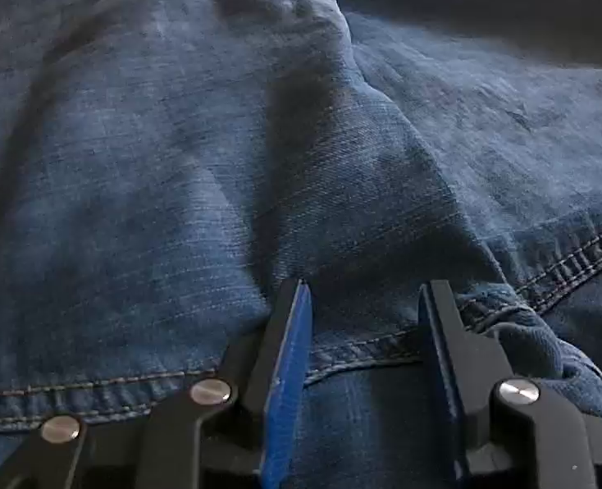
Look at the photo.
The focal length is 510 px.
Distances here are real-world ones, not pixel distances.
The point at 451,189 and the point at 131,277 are 8.9cm apart.
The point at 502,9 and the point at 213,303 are 21.2cm apart.
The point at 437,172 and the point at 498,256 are 3.1cm apart.
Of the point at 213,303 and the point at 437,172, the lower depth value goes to the point at 213,303.
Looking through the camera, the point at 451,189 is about 13.6cm away.
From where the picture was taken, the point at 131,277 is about 11.8cm away.
